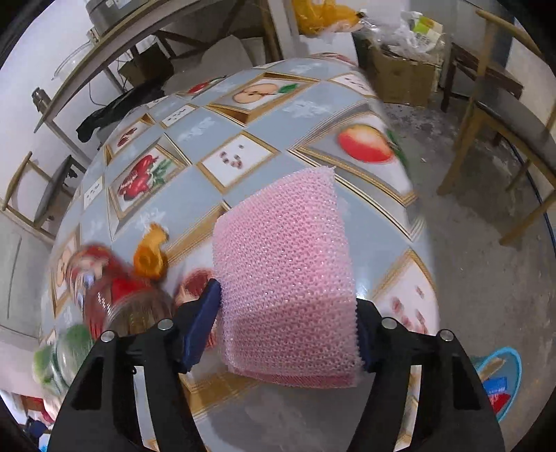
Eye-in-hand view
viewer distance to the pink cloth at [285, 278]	9.4 cm.
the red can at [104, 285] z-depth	9.9 cm.
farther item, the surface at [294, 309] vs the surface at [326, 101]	The surface at [326, 101].
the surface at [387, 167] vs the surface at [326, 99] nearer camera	The surface at [387, 167].
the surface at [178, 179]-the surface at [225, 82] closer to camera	The surface at [178, 179].
